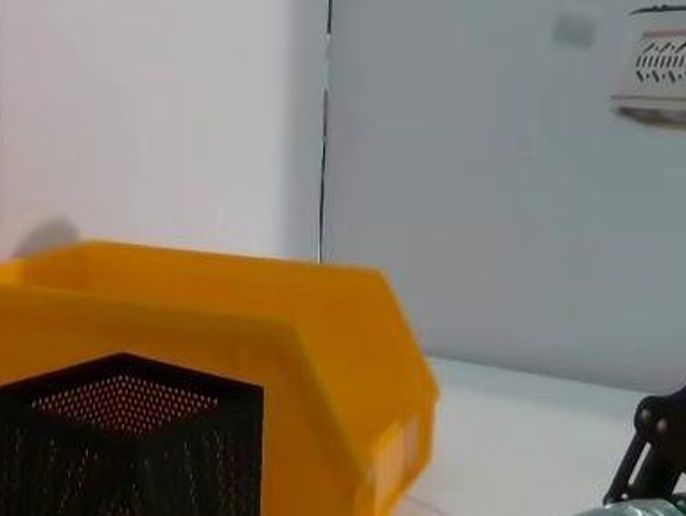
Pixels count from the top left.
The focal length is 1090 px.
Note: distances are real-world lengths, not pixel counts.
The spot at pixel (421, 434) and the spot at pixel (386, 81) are 40.5cm apart.
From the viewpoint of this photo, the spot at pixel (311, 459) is 46.6cm away.
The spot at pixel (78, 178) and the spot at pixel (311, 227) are 32.1cm apart.
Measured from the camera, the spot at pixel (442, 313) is 90.2cm away.
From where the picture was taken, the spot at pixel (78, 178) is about 62.2cm away.
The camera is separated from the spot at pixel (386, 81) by 89.3cm.
